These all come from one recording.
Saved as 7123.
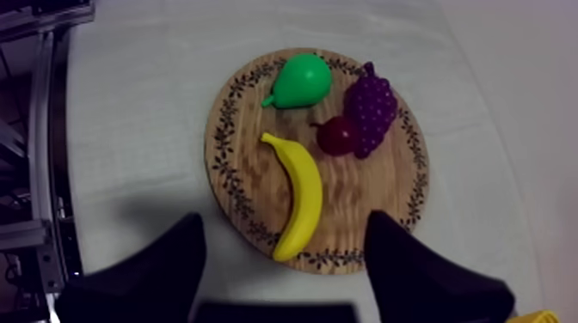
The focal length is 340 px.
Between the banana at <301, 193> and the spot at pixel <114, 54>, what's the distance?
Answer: roughly 0.297 meters
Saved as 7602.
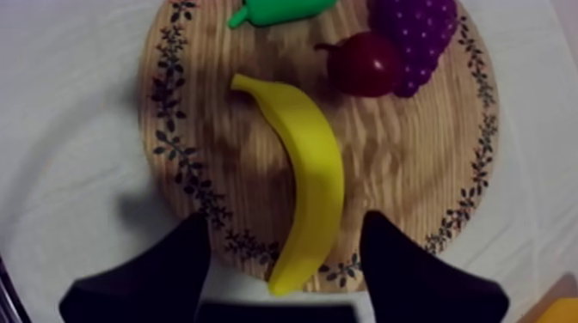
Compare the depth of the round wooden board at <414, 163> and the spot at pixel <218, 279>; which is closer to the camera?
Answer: That's the spot at pixel <218, 279>.
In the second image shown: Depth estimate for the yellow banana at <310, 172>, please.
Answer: Its depth is about 0.202 meters.
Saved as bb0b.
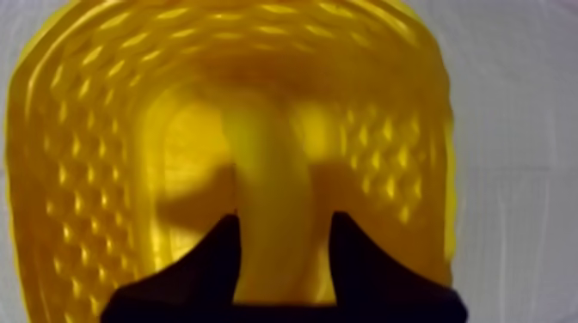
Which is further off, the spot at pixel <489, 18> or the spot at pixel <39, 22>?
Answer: The spot at pixel <489, 18> is the farther one.
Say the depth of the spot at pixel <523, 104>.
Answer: It's roughly 0.246 meters from the lens.
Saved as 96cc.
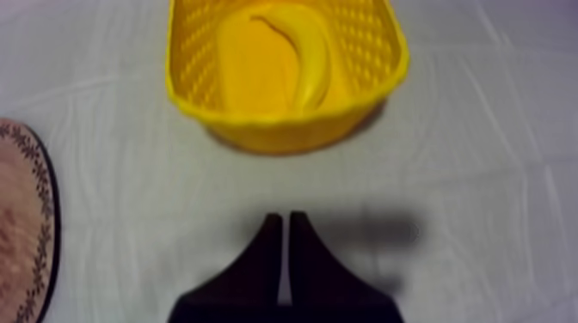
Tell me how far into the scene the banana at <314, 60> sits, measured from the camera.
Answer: Approximately 0.331 meters.
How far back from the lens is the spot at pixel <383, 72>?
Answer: Maybe 0.262 meters.
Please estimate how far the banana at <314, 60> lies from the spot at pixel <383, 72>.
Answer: Just about 0.093 meters.
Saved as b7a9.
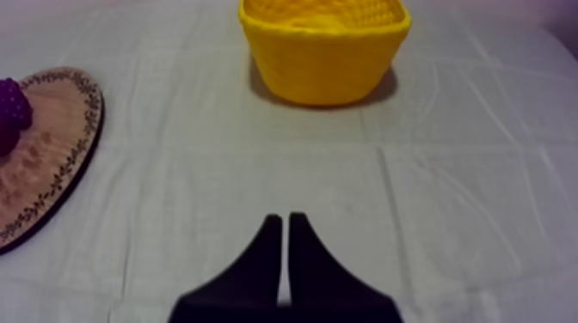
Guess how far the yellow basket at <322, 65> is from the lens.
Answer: Estimated at 0.307 meters.
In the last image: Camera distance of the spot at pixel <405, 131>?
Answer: Roughly 0.353 meters.
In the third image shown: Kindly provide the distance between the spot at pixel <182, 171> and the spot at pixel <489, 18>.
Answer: About 0.277 meters, straight-line.
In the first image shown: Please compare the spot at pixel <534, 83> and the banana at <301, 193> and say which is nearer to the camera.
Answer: It looks like the banana at <301, 193> is nearer.
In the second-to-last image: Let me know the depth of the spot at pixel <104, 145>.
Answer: Looks like 0.308 meters.
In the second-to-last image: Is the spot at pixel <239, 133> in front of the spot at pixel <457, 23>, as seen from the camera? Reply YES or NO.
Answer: YES
